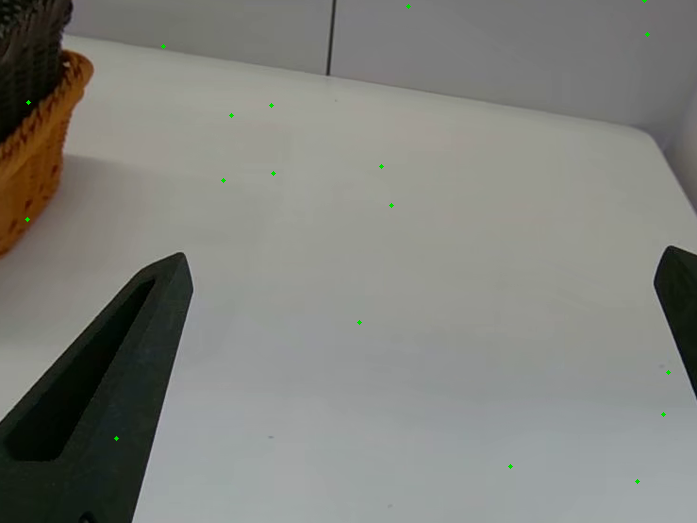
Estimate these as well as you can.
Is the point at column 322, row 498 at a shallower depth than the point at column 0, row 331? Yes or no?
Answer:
yes
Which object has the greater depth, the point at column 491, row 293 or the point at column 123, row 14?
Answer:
the point at column 123, row 14
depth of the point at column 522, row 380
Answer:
362 millimetres
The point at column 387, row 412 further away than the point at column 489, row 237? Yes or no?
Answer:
no
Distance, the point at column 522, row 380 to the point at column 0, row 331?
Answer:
308 millimetres
